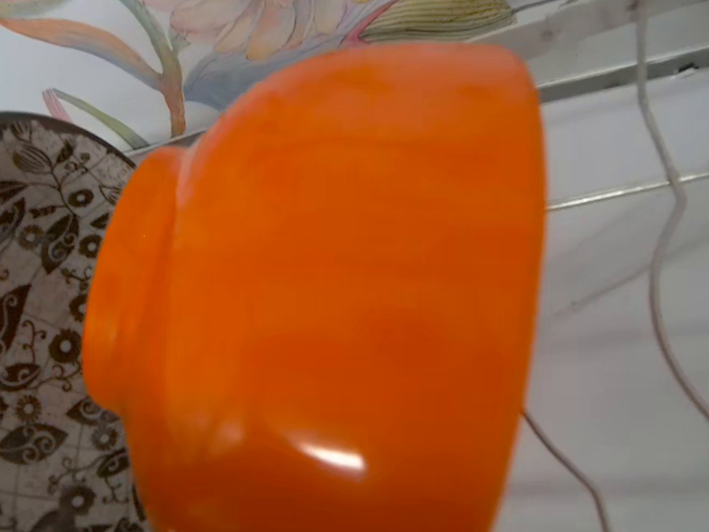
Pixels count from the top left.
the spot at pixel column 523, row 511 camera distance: 0.181 meters
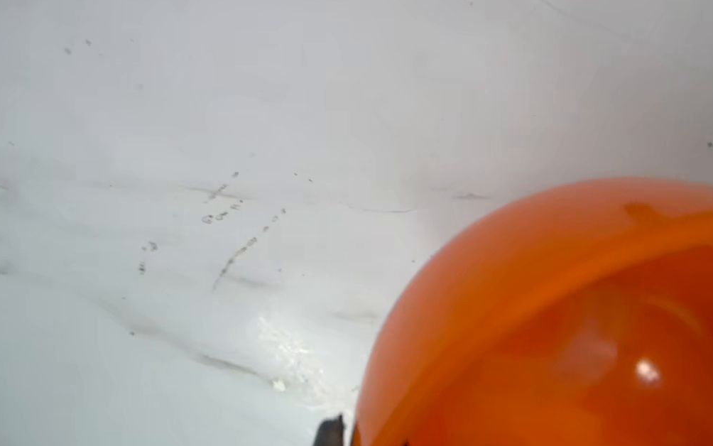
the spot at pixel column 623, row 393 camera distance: 0.127 meters
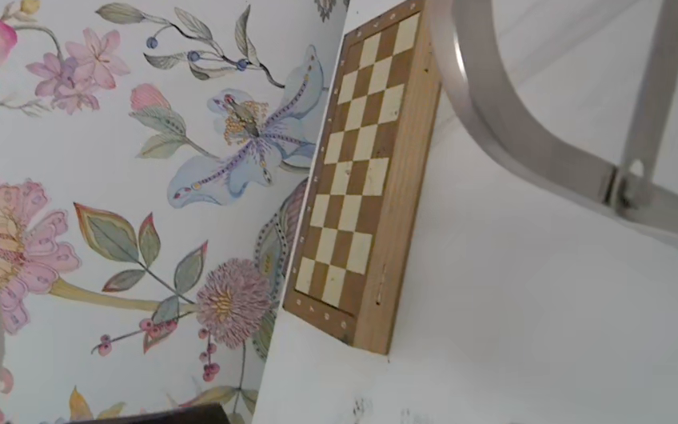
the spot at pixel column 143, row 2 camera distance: 0.542 meters
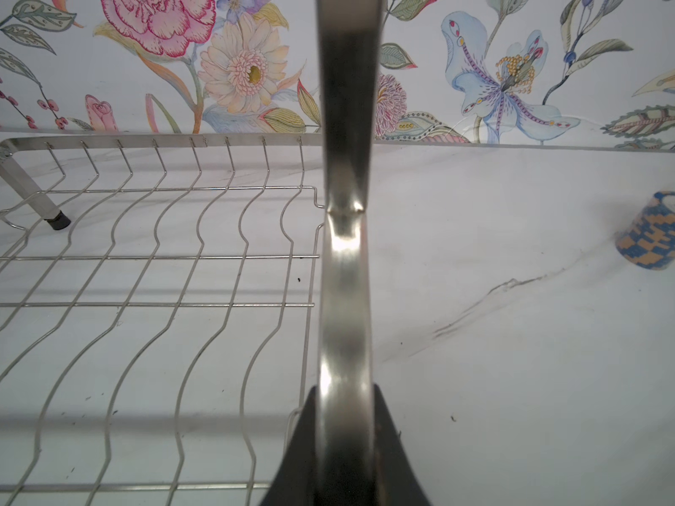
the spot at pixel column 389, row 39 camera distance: 0.358 meters
